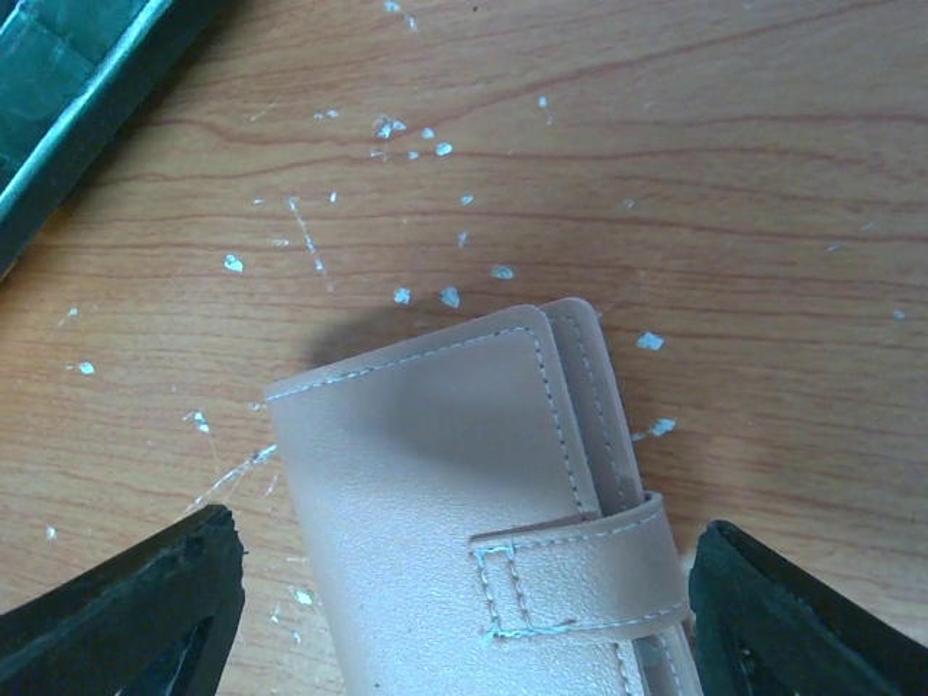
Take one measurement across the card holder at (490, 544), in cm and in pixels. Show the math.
Real size ≈ 7.0 cm
Opposite edges: (316, 580), (643, 490)
Size in the image = √((643 - 316)² + (580 - 490)²) = 339 px
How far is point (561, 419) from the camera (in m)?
0.103
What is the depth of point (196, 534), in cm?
7.9
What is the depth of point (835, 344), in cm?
10.4
